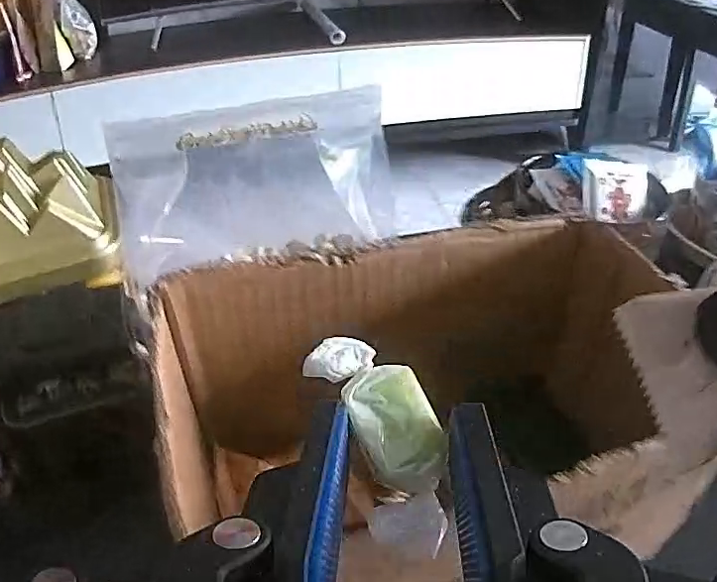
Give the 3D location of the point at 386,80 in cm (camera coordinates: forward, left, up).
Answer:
(134.4, -6.0, 48.3)

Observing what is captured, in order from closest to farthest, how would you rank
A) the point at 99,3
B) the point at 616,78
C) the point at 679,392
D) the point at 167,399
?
the point at 679,392 < the point at 167,399 < the point at 99,3 < the point at 616,78

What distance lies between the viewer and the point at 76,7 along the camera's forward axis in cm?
123.9

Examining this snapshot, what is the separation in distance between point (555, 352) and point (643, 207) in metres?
0.21

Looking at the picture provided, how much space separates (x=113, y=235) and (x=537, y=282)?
11.29 inches

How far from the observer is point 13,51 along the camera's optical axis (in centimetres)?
115.9

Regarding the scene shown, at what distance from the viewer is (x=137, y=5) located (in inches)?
53.08

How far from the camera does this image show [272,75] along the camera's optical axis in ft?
4.15

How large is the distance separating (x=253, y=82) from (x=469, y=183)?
60.6 cm

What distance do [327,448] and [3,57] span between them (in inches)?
56.70

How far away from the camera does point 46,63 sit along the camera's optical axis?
120.8 centimetres

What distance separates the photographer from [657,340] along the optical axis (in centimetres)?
14.5

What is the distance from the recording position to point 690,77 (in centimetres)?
162.9

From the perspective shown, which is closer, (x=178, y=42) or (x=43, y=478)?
(x=43, y=478)

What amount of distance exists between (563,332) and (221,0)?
54.46 inches

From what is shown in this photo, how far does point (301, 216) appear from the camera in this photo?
0.46 m

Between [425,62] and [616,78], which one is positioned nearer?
[425,62]

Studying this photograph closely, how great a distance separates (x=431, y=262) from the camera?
30.7 cm

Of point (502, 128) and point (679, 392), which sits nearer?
point (679, 392)

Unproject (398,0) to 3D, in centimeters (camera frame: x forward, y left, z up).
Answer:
(153.1, -10.1, 79.3)

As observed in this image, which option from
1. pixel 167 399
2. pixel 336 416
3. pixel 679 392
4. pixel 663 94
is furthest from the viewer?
pixel 663 94

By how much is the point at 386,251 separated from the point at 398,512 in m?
0.19

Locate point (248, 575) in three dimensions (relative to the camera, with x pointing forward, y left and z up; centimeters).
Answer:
(7.4, 1.5, -3.8)
